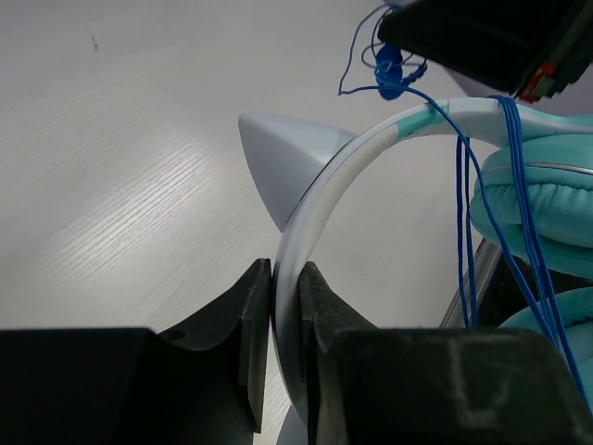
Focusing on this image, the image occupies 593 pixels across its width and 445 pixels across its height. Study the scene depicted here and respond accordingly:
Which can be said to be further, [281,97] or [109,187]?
[281,97]

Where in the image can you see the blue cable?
(460, 204)

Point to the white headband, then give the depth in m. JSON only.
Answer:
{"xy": [306, 213], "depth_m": 0.128}

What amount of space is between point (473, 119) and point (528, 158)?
0.087ft

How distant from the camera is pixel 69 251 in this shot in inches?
12.23

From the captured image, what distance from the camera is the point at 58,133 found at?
1.097ft

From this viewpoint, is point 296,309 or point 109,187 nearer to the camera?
point 296,309

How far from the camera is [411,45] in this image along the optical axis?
21.0 cm

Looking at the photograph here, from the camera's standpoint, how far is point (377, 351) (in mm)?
33

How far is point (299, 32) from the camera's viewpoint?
50.5 centimetres

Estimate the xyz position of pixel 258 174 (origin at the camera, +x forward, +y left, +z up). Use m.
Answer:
(0.145, 0.016, 0.021)

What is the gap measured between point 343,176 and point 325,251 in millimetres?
290

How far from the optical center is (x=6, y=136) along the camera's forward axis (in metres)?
0.316

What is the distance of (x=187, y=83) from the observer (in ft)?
1.333

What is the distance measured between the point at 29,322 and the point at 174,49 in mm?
315

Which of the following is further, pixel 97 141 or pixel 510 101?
pixel 97 141

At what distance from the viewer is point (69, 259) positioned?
1.014ft

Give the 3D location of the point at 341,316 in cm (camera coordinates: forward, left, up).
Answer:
(8.7, -1.0, -2.1)

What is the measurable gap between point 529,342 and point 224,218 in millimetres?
360

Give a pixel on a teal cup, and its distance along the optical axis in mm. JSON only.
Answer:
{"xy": [537, 213], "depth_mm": 142}
